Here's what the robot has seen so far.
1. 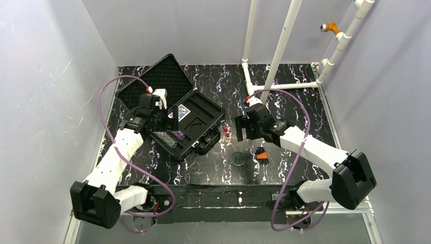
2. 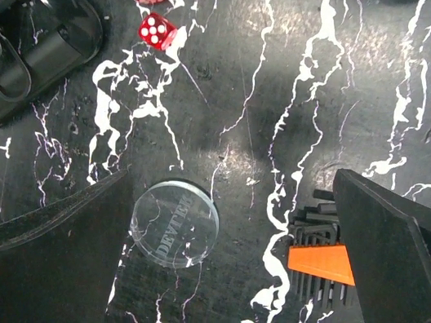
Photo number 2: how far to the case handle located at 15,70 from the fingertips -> around 17.0 cm
